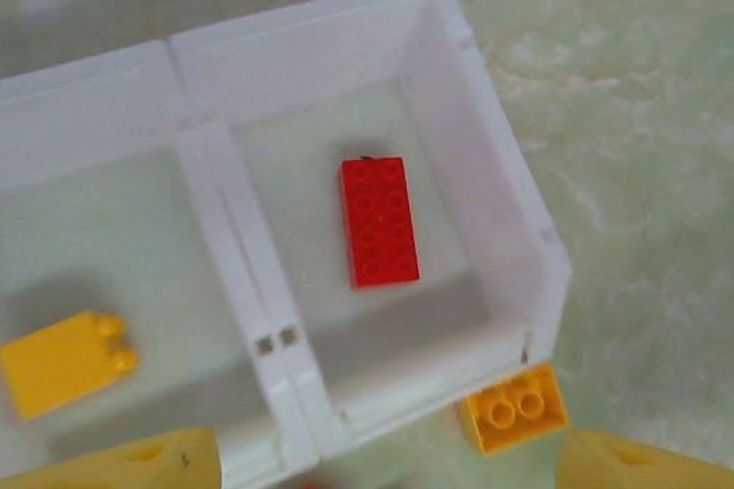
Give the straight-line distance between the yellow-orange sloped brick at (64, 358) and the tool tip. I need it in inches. roughly 7.3 inches
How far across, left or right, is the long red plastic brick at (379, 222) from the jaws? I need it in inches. left by 0.2 inches
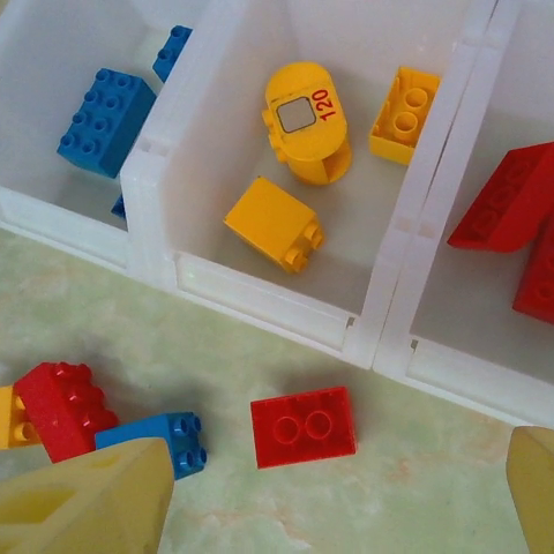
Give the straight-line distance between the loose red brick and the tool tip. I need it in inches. roughly 5.2 inches
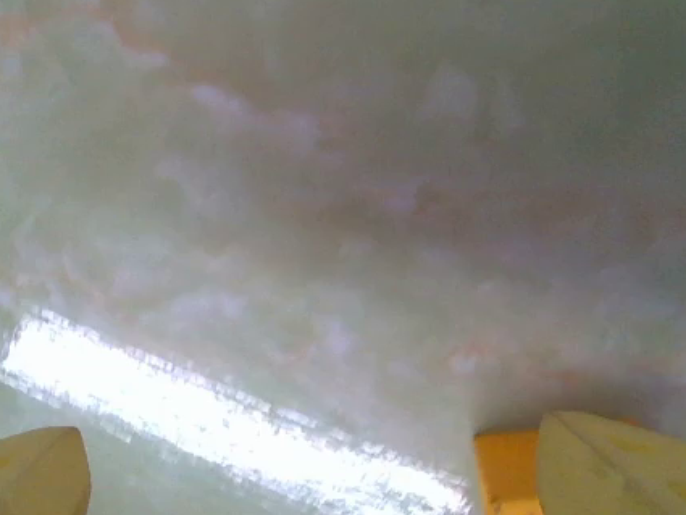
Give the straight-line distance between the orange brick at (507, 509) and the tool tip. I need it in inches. roughly 2.4 inches
